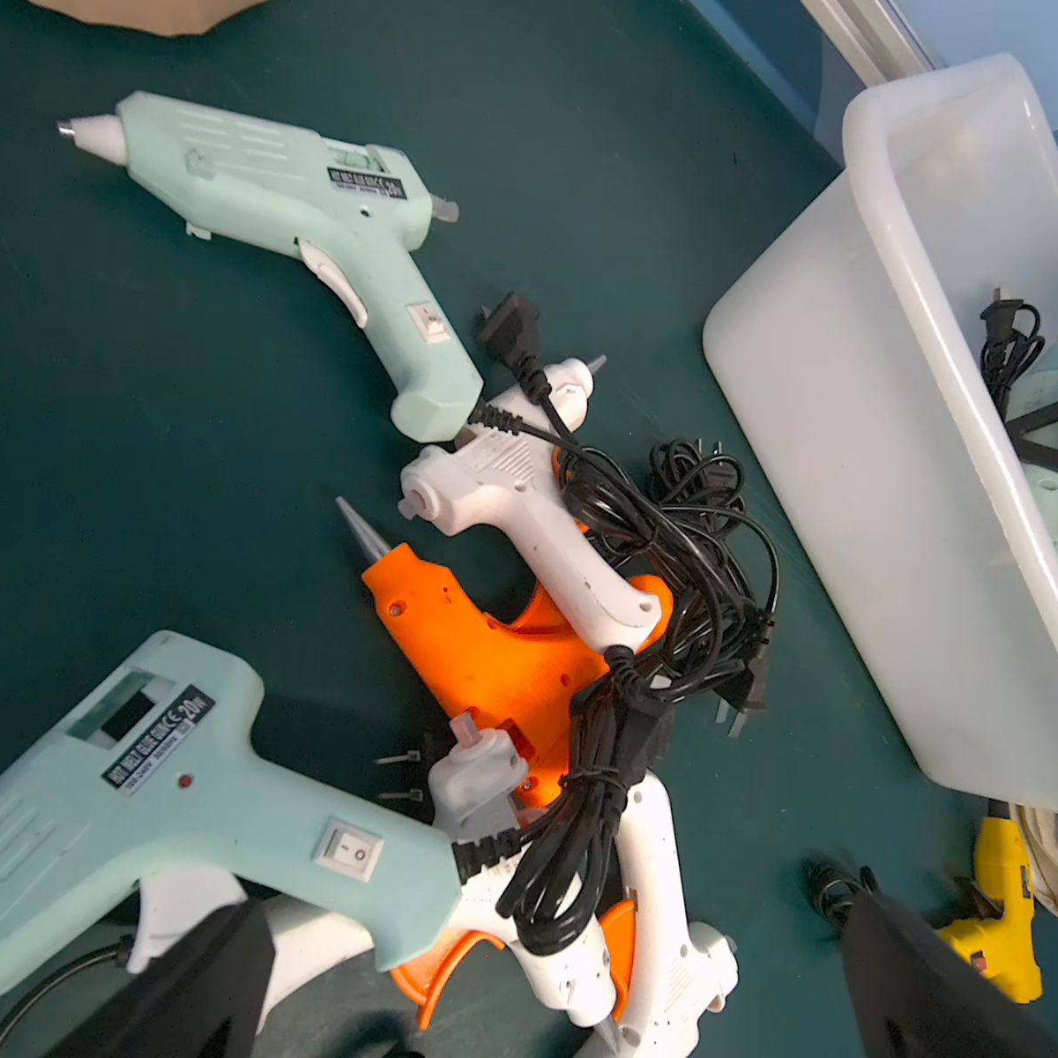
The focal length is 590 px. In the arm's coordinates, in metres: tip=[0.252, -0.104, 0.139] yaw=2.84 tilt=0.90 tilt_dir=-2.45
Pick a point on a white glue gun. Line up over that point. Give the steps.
White glue gun: at (488, 482)
Spot straight below the gripper: (402, 839)
Error right in the image ≈ 0.032 m
Error up in the image ≈ 0.106 m
Image right, in the arm's axes = (cos(yaw), sin(yaw)) = (cos(2.84), sin(2.84)) = (-0.955, 0.297)
Image up, in the arm's axes = (-sin(yaw), cos(yaw)) = (-0.297, -0.955)
Move = error right · image right + error up · image up = 0.032 · (-0.955, 0.297) + 0.106 · (-0.297, -0.955) = (-0.062, -0.092) m
Target = tip + move = (0.252, -0.104) + (-0.062, -0.092) = (0.190, -0.196) m
Length of the move = √((-0.062)² + (-0.092)²) = 0.111 m
Lined up before moving (within 0.02 m)? 0.111 ≥ 0.02, so no
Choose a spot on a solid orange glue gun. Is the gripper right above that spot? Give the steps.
Solid orange glue gun: at (506, 674)
Spot straight below the gripper: (402, 839)
Error right in the image ≈ 0.043 m
Error up in the image ≈ 0.044 m
Image right, in the arm's axes = (cos(yaw), sin(yaw)) = (cos(2.84), sin(2.84)) = (-0.955, 0.297)
Image up, in the arm's axes = (-sin(yaw), cos(yaw)) = (-0.297, -0.955)
Move = error right · image right + error up · image up = 0.043 · (-0.955, 0.297) + 0.044 · (-0.297, -0.955) = (-0.054, -0.029) m
Target = tip + move = (0.252, -0.104) + (-0.054, -0.029) = (0.198, -0.133) m
Length of the move = √((-0.054)² + (-0.029)²) = 0.061 m
Lined up (within 0.02 m)? 0.061 ≥ 0.02, so no
